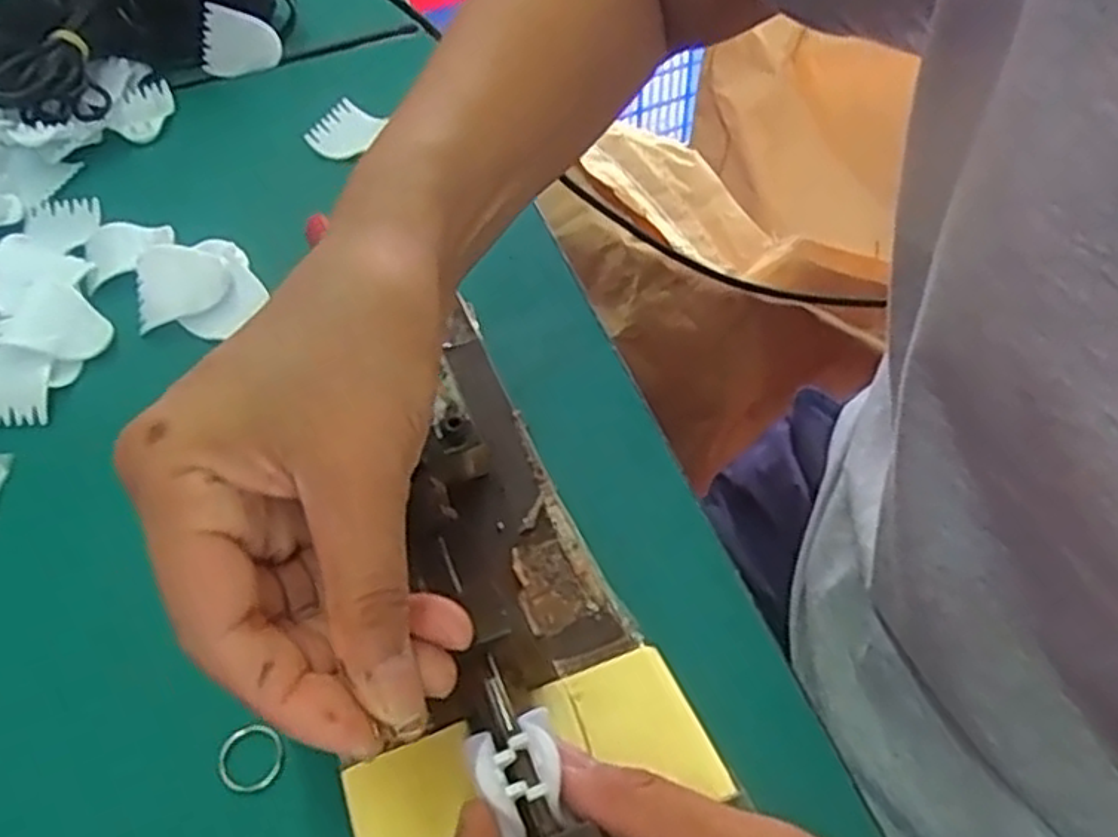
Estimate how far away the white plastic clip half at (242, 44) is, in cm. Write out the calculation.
Edges: (201, 44), (283, 44)
Real size ≈ 4.9 cm
Size in pixels = 283 − 201 = 82 px
Focal length ≈ 900 px
Depth = focal length × real size / size in pixels = 900 × 4.9 / 82 = 53.8 cm
